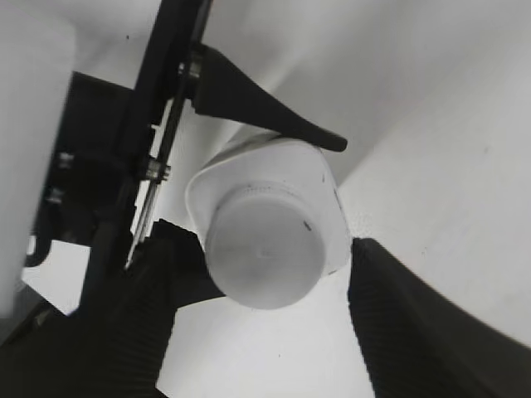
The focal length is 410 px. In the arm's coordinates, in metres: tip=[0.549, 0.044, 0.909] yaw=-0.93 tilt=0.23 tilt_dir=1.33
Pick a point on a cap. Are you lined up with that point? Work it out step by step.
Cap: pixel (263, 249)
Going straight down, the gripper lands at: (266, 259)
Offset right in the picture ≈ -0.001 m
Offset up in the picture ≈ 0.003 m
Picture right, in the arm's axes = (cos(yaw), sin(yaw)) = (cos(-0.93), sin(-0.93)) = (0.598, -0.802)
Picture up, in the arm's axes = (-sin(yaw), cos(yaw)) = (0.802, 0.598)
Move = offset right × picture right + offset up × picture up = -0.001 × (0.598, -0.802) + 0.003 × (0.802, 0.598) = (0.002, 0.003) m
New position = tip + move = (0.549, 0.044) + (0.002, 0.003) = (0.551, 0.047) m
Distance to move = √(0.002² + 0.003²) = 0.004 m
Lined up (within 0.02 m)? 0.004 < 0.02, so yes
